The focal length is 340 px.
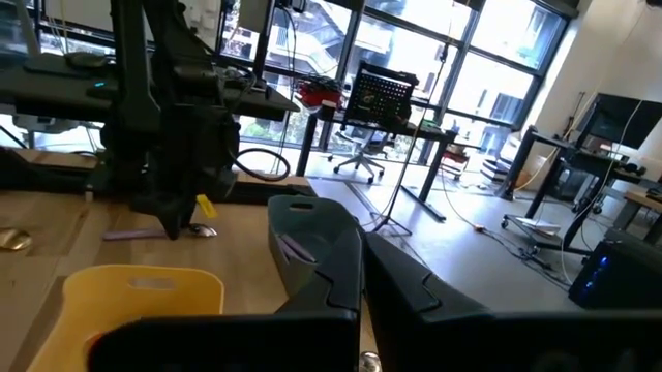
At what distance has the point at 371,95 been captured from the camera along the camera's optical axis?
2.380m

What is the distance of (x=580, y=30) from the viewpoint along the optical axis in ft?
14.176

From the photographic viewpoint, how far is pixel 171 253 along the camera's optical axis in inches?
19.80

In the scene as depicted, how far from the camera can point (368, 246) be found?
89 mm

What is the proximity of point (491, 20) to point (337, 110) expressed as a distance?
2926mm

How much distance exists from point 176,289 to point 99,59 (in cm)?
113.9

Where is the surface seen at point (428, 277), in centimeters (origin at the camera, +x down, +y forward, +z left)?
(2.0, 7.1, -2.0)

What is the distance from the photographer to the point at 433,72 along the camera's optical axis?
408.1cm

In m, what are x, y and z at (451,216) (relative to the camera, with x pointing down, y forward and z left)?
(0.305, 3.361, -1.149)

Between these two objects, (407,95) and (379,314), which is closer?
(379,314)

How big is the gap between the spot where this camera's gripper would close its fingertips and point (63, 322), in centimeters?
35.4

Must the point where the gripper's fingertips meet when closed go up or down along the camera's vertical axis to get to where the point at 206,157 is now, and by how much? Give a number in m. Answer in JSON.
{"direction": "up", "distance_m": 0.055}

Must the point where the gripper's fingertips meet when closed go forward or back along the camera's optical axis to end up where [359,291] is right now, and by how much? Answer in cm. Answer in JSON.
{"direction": "back", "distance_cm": 4.4}

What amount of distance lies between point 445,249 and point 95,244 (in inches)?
99.72

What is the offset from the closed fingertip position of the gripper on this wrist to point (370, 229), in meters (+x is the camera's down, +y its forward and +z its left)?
(0.330, 2.557, -0.254)

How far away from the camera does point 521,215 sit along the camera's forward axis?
12.611ft

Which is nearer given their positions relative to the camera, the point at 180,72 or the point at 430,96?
the point at 180,72

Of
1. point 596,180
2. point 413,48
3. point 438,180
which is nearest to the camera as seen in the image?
point 596,180

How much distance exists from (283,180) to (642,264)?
248.4cm

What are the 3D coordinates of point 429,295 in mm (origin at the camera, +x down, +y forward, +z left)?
(21, 64, -18)

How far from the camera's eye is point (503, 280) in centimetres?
243.3

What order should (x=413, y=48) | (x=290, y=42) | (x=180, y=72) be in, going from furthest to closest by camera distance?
(x=413, y=48) > (x=290, y=42) > (x=180, y=72)

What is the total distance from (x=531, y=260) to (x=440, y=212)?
2.955 ft

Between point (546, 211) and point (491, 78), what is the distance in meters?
1.920

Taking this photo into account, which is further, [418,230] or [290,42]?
[290,42]

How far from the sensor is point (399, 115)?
2527 millimetres

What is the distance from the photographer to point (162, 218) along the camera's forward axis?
439 mm
